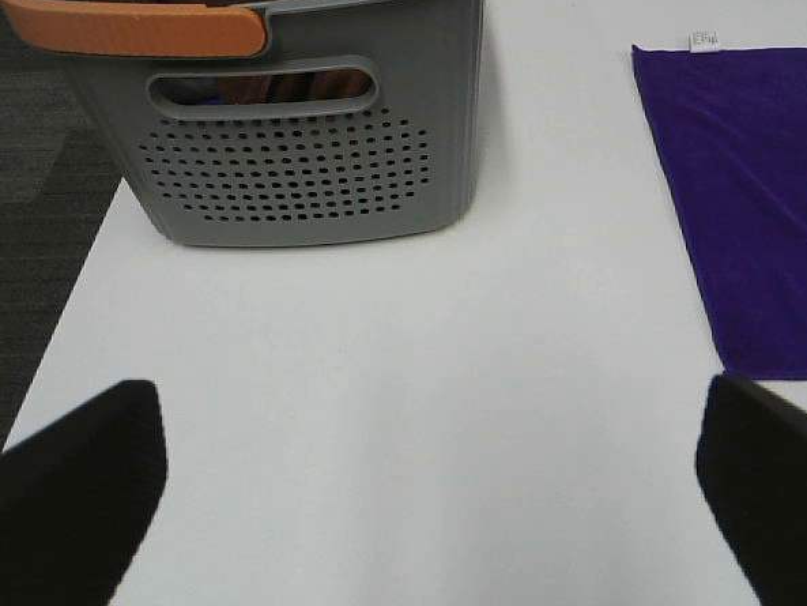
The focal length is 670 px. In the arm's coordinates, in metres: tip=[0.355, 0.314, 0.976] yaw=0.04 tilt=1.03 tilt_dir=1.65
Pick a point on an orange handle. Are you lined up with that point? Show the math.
Orange handle: at (129, 27)
Spot straight below the gripper: below the picture
Offset right in the picture ≈ -0.140 m
Offset up in the picture ≈ 0.221 m
Picture right, in the arm's axes = (cos(yaw), sin(yaw)) = (cos(0.04), sin(0.04)) = (0.999, 0.040)
Picture up, in the arm's axes = (-sin(yaw), cos(yaw)) = (-0.040, 0.999)
Move = offset right × picture right + offset up × picture up = -0.140 × (0.999, 0.040) + 0.221 × (-0.040, 0.999) = (-0.149, 0.215) m
New position = tip + move = (0.355, 0.314) + (-0.149, 0.215) = (0.206, 0.529) m
Length of the move = √((-0.149)² + 0.215²) = 0.262 m
Lined up (within 0.02 m)? 0.262 ≥ 0.02, so no
